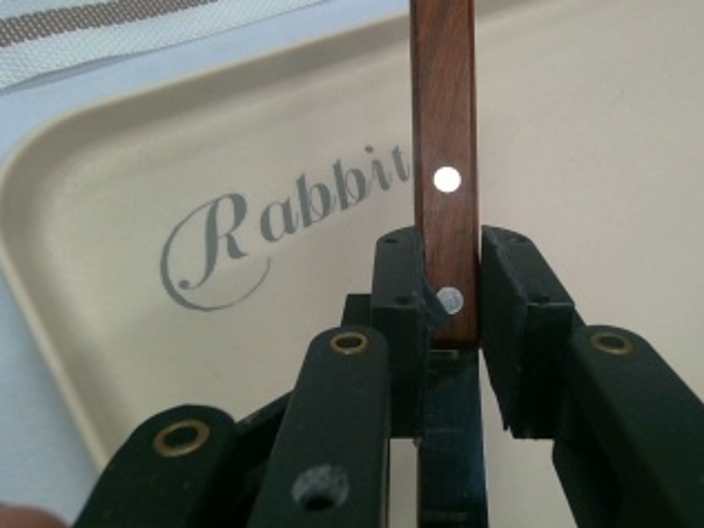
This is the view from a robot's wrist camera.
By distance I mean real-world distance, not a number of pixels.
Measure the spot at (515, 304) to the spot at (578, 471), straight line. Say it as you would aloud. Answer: One inch.
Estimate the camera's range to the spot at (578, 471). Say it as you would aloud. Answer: Three inches.
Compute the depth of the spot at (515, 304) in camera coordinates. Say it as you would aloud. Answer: Three inches.
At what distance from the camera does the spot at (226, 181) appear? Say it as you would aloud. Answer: Six inches.
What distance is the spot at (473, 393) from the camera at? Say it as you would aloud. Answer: Three inches.
